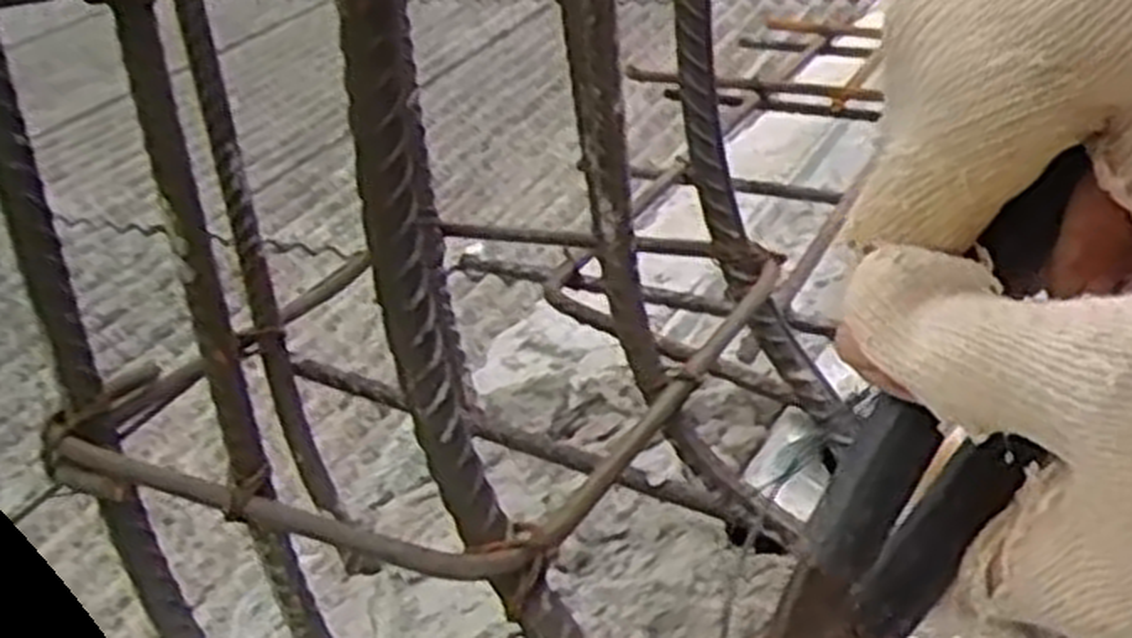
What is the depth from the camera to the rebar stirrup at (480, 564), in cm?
38.3
